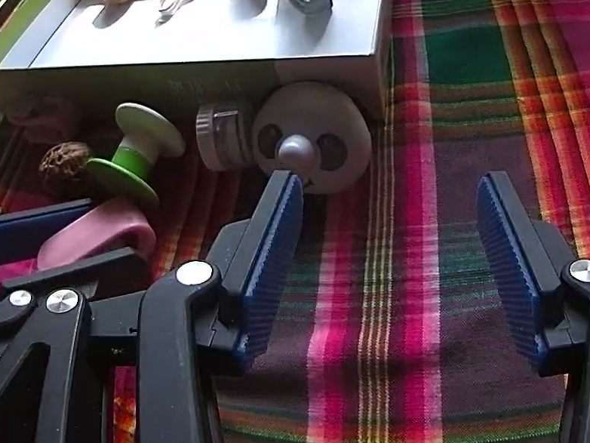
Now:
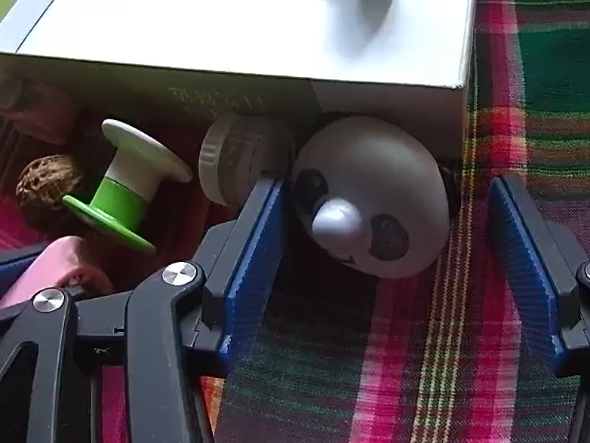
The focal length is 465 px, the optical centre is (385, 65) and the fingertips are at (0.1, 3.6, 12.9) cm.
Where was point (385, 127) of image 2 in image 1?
[322, 87]
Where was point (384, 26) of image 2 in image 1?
[324, 37]
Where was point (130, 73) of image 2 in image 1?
[135, 73]
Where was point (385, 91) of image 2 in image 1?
[322, 63]
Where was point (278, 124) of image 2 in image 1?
[247, 103]
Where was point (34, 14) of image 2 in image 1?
[35, 47]
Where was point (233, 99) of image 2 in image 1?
[217, 85]
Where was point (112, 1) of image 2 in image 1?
[104, 36]
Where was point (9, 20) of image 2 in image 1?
[14, 51]
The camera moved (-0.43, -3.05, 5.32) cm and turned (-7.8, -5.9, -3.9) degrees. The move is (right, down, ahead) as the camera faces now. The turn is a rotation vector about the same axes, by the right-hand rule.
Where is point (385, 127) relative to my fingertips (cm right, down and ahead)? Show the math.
Same point in image 1: (322, 87)
Lens distortion: small
Without the rotation = (322, 87) rotated by (7.8, 5.9, 3.9) degrees = (371, 21)
Parallax in y = 21 - 127 = -106 px
Pixels from centre = 21 - 65 = -44 px
Depth = (focal length · move down - pixels from centre · move ahead) / parallax = (465 · (-3.05) - (-44) · 5.32) / (-106) = (-1418.25 - (-234.08)) / (-106) = -1184.17 / (-106) = 11.2 cm
Right of the camera = (x - centre x) · depth / focal length = (385 - 385) · 11.2 / 465 = 0.0 cm
Down from the camera = (y - centre y) · depth / focal length = (127 - 65) · 11.2 / 465 = 1.5 cm
Offset = (right, down, depth) - fingertips = (0.0, 1.5, 11.2) - (0.1, 3.6, 12.9) = (-0.1, -2.1, -1.7) cm
Between the fingers? no
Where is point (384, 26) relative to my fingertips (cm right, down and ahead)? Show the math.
Same point in image 1: (324, 37)
Lens distortion: small
Without the rotation = (324, 37) rotated by (7.8, 5.9, 3.9) degrees = (376, -30)
Parallax in y = -30 - 26 = -56 px
Pixels from centre = -30 - 65 = -95 px
Depth = (focal length · move down - pixels from centre · move ahead) / parallax = (465 · (-3.05) - (-95) · 5.32) / (-56) = (-1418.25 - (-505.4)) / (-56) = -912.85 / (-56) = 16.3 cm
Right of the camera = (x - centre x) · depth / focal length = (384 - 385) · 16.3 / 465 = 0.0 cm
Down from the camera = (y - centre y) · depth / focal length = (26 - 65) · 16.3 / 465 = -1.4 cm
Offset = (right, down, depth) - fingertips = (0.0, -1.4, 16.3) - (0.1, 3.6, 12.9) = (-0.1, -5.0, 3.4) cm
Between the fingers? no
